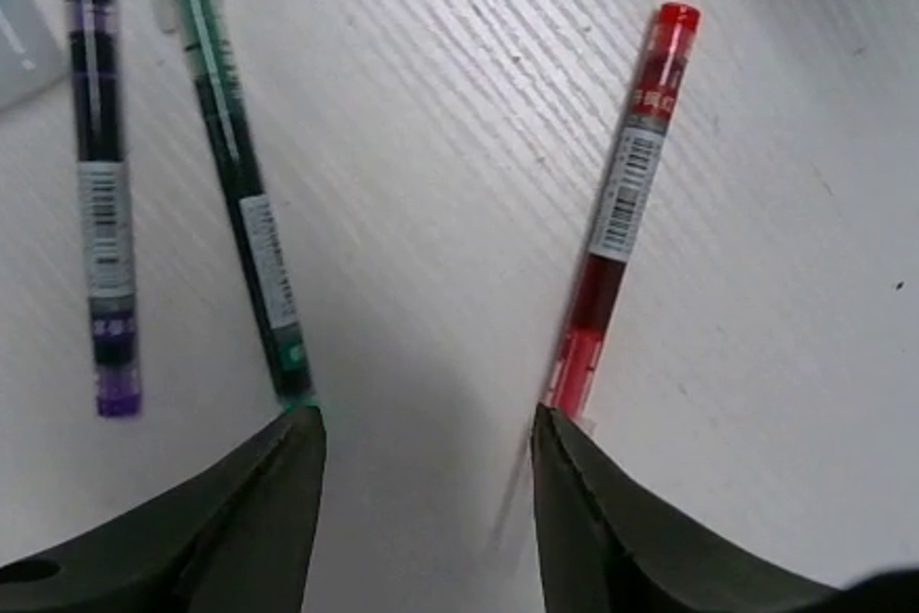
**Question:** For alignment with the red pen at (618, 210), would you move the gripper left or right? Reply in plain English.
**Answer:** Measured against the claw, the red pen at (618, 210) lies right.

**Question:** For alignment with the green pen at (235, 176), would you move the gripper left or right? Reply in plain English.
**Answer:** Measured against the claw, the green pen at (235, 176) lies left.

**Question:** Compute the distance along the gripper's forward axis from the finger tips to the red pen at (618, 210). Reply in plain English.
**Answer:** The red pen at (618, 210) lies ahead of the gripper tips, along the gripper axis, by 5.9 cm.

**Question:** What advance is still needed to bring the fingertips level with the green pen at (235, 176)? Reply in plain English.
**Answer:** Looking down the gripper's axis, the fingertips are behind the green pen at (235, 176) by 5.9 cm.

